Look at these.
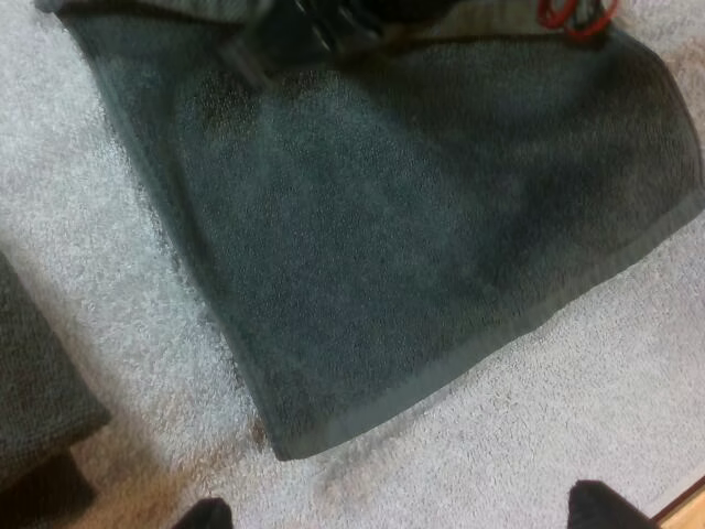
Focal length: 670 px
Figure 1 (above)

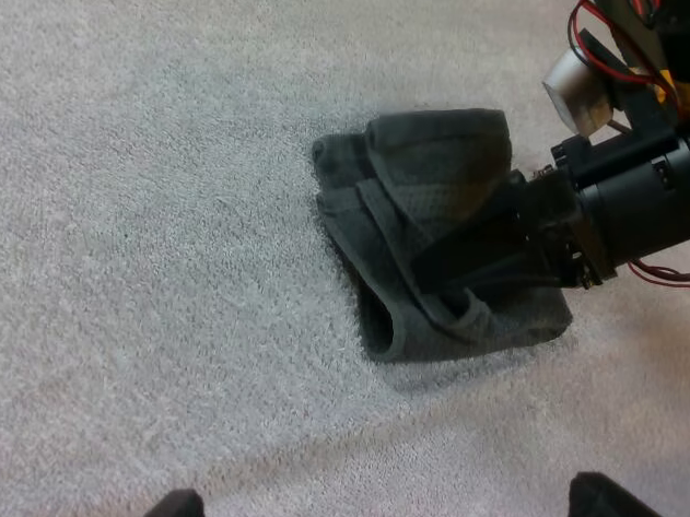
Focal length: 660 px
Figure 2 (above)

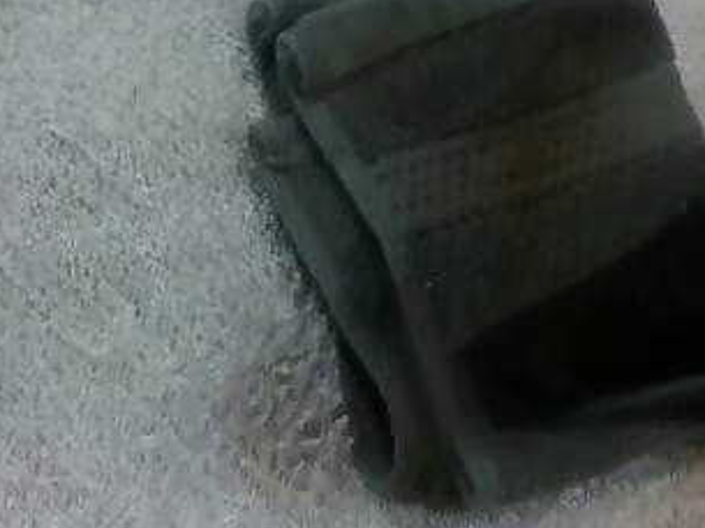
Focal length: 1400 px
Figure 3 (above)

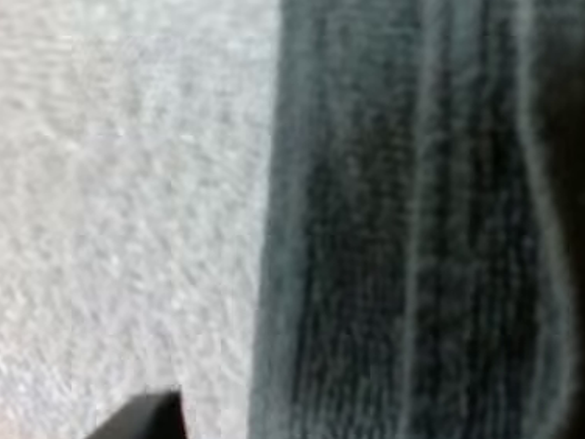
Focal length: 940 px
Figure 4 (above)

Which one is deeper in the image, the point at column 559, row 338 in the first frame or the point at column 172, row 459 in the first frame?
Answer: point at column 559, row 338 in the first frame
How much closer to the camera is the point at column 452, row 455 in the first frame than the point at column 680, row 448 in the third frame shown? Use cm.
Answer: 8.2
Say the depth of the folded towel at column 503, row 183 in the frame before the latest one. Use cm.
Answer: 36.4
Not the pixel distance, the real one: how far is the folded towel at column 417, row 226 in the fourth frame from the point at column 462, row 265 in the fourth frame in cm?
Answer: 1.0
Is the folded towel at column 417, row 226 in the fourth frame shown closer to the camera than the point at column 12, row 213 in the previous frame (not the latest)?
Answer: Yes.
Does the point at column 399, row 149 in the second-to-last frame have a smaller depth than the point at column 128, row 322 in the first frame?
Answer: No.
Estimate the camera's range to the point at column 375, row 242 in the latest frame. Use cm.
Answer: 16.4
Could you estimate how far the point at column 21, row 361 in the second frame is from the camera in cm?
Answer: 26.2
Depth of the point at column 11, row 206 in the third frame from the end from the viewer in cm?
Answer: 28.3
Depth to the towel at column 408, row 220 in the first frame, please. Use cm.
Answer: 33.2
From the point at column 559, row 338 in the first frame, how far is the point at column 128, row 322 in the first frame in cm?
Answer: 20.8
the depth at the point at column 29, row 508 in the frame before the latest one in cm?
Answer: 29.6
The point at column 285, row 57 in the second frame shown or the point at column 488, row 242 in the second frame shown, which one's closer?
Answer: point at column 488, row 242 in the second frame shown
